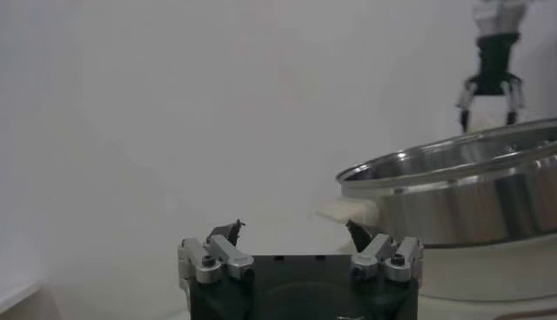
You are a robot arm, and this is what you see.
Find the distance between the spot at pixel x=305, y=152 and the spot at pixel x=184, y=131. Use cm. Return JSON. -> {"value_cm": 27.4}
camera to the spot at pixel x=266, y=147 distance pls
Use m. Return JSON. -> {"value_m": 0.656}
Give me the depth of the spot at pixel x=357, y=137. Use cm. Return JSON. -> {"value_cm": 71.5}
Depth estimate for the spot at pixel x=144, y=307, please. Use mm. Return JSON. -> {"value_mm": 597}
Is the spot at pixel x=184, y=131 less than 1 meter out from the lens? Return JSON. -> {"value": true}
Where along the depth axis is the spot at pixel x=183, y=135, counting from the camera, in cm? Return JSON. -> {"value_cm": 61.1}
